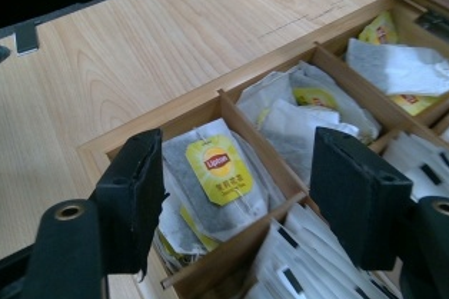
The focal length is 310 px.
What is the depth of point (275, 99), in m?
0.184
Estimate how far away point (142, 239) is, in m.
0.074
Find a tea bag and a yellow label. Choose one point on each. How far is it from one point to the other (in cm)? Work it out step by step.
Tea bag: pixel (223, 198), depth ≈ 14.4 cm
Yellow label: pixel (219, 166), depth ≈ 15.1 cm
Offset across the image ≈ 1.4 cm
Depth offset = 15.1 − 14.4 = 0.7 cm
Total distance = √(offset across the image² + depth offset²) = √(1.4² + 0.7²) = 1.6 cm
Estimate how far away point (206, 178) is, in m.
0.146
